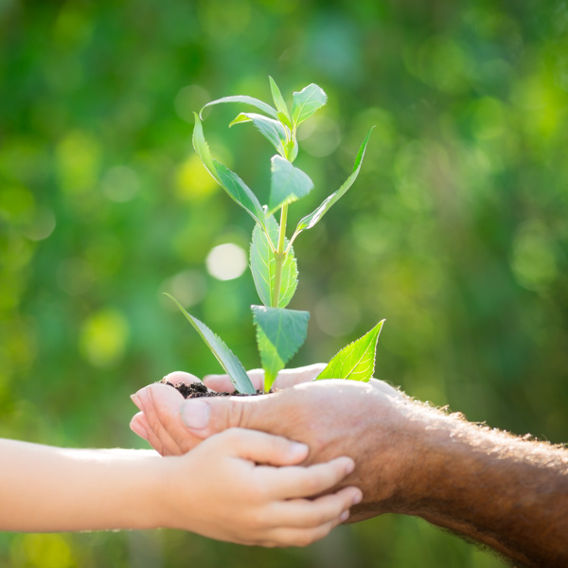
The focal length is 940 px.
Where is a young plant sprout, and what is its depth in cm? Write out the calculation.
Location: (277, 244)
Endpoints: (269, 389), (272, 79)
Size in the image = √((272 − 269)² + (389 − 79)²) = 310 px
Actual size ≈ 17.9 cm
Distance = focal length × actual size ÷ size in the image = 940 × 17.9 ÷ 310 = 54.3 cm
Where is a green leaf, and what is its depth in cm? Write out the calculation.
Location: (227, 177)
Endpoints: (193, 129), (265, 225)
Size in the image = √((265 − 193)² + (225 − 129)²) = 120 px
Actual size ≈ 6.9 cm
Distance = focal length × actual size ÷ size in the image = 940 × 6.9 ÷ 120 = 54.0 cm
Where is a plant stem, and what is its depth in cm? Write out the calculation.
Location: (279, 257)
Endpoints: (275, 307), (286, 204)
Size in the image = √((286 − 275)² + (307 − 204)²) = 104 px
Actual size ≈ 6.1 cm
Distance = focal length × actual size ÷ size in the image = 940 × 6.1 ÷ 104 = 55.1 cm
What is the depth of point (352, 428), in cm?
53.1
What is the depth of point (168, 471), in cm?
51.6
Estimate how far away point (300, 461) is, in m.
0.517
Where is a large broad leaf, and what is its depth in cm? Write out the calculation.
Location: (334, 195)
Endpoints: (292, 241), (374, 127)
Size in the image = √((374 − 292)² + (241 − 127)²) = 140 px
Actual size ≈ 8.1 cm
Distance = focal length × actual size ÷ size in the image = 940 × 8.1 ÷ 140 = 54.4 cm
